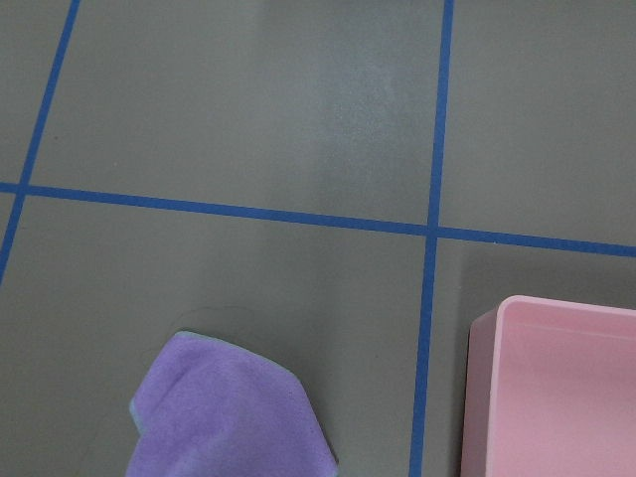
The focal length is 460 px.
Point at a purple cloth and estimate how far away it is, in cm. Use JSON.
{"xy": [217, 411], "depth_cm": 35.0}
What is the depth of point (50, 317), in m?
0.421
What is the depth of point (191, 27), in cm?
48.0
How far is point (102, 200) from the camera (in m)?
0.444
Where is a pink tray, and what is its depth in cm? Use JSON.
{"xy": [551, 385], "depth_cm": 38.4}
